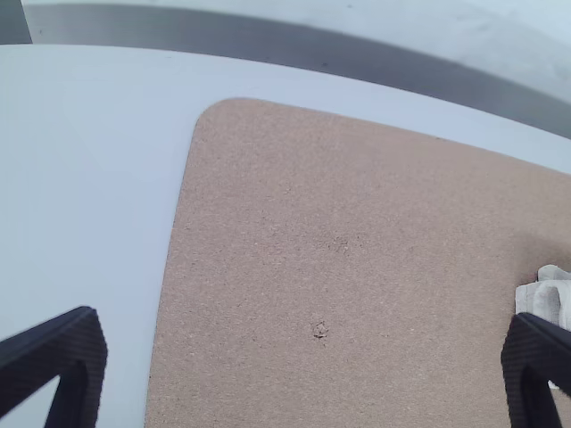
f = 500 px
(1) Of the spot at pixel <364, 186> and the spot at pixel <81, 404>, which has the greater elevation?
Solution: the spot at pixel <81, 404>
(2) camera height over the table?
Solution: 357 mm
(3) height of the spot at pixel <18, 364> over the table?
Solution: 285 mm
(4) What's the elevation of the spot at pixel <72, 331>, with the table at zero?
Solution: 267 mm
